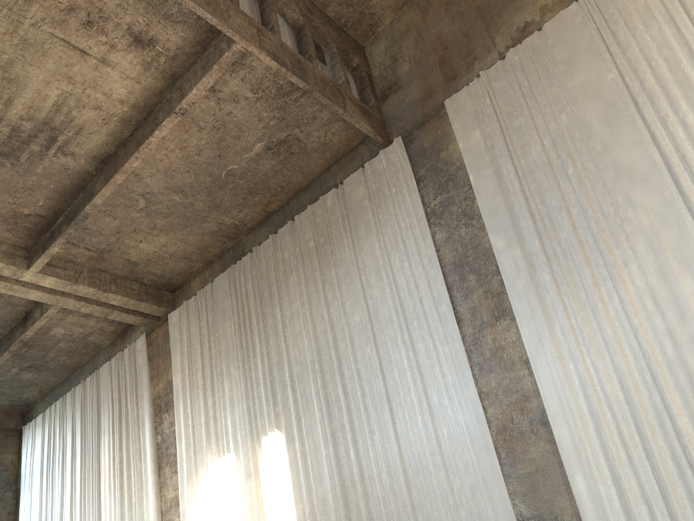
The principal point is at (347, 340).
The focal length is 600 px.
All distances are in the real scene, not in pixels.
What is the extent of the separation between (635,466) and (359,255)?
233 inches

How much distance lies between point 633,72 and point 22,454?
20.1m

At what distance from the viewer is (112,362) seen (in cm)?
1674

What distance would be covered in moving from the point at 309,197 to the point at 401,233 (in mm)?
3024

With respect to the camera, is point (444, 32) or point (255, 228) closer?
point (444, 32)

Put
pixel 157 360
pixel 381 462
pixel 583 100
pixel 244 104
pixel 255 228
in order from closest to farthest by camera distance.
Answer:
pixel 583 100
pixel 381 462
pixel 244 104
pixel 255 228
pixel 157 360

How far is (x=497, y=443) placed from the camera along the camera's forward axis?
865 cm

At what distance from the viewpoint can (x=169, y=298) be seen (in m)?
15.5

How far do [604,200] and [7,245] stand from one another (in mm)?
11687

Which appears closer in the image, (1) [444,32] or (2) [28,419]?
(1) [444,32]

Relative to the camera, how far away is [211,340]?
45.1ft

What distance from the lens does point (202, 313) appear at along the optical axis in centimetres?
1424

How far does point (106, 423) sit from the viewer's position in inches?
641

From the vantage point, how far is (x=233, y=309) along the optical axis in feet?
44.1

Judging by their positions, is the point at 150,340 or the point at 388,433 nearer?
the point at 388,433

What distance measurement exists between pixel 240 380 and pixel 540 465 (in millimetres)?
6763

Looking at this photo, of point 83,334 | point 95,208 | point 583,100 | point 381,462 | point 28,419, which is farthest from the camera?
point 28,419

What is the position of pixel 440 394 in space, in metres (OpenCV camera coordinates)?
(1.46, 0.83, 9.29)

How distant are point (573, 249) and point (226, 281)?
8.11 m

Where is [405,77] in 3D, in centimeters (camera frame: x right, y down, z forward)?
(113, -507, 1148)

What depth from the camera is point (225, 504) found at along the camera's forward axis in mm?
12250

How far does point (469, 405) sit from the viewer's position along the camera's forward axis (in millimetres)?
8927

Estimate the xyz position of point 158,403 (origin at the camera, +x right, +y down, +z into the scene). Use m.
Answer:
(-4.74, 1.58, 15.00)
